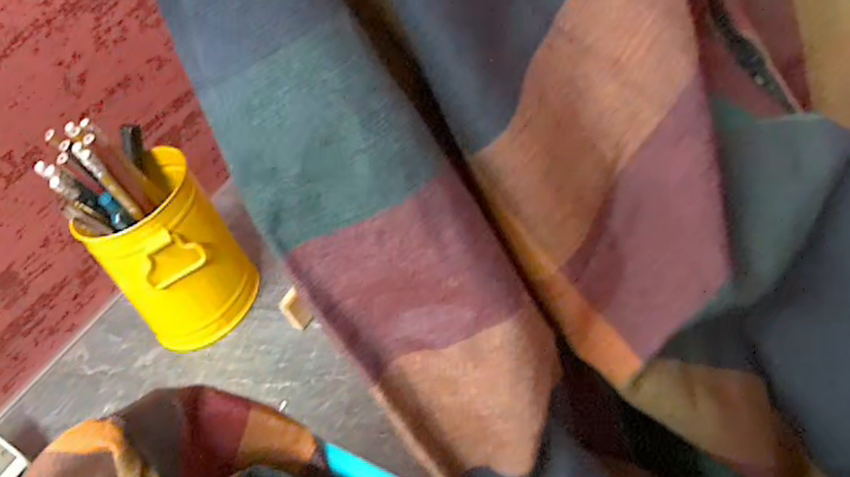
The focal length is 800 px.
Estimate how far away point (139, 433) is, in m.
0.30
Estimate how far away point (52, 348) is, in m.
0.75
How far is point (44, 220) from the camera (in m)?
0.72
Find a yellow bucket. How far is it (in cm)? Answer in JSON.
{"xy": [176, 263], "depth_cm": 56.4}
